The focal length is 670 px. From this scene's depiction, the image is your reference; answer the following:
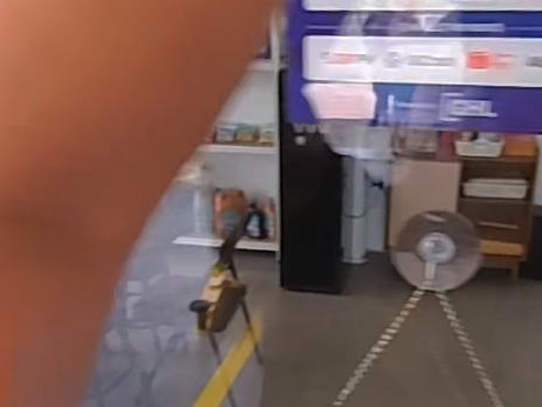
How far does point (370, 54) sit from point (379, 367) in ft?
0.53

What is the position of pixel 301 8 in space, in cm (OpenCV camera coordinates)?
(1.4, -8.8, 31.5)

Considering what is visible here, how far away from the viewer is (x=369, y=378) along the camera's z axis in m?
0.36

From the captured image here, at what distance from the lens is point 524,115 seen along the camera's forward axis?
0.56 meters

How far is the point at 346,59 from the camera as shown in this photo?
0.32m

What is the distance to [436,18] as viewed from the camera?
0.30 m

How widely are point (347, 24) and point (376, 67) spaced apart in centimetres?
2.4

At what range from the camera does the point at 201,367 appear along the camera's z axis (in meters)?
2.76

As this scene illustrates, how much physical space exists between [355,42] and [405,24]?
24 millimetres

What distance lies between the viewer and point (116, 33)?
0.593 feet

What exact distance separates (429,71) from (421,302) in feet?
0.37

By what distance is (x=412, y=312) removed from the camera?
339mm

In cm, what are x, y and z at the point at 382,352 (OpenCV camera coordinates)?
(5.9, 7.9, 34.9)

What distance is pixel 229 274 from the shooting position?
2797mm

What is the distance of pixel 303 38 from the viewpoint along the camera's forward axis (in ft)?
1.05

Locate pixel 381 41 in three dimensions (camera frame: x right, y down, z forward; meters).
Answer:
(0.050, -0.072, 0.308)

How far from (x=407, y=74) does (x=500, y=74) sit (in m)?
0.04
